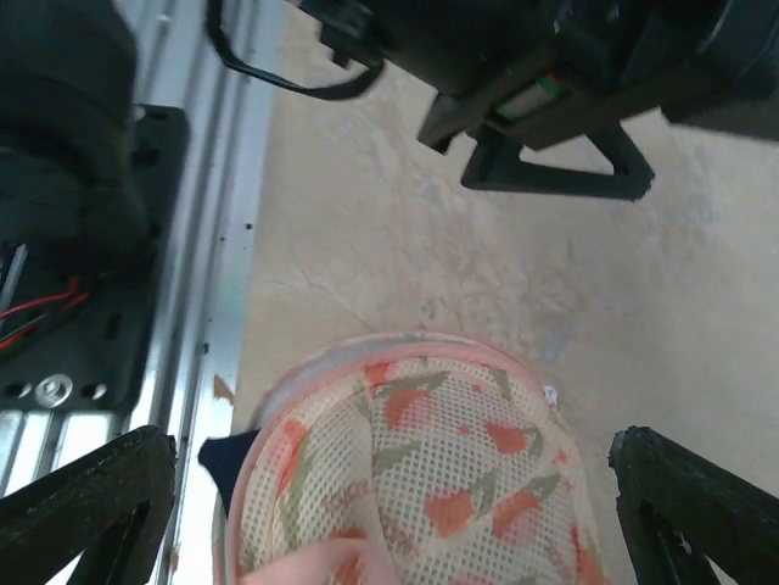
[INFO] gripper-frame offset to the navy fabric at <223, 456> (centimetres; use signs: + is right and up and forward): (-8.1, -9.8, +9.6)
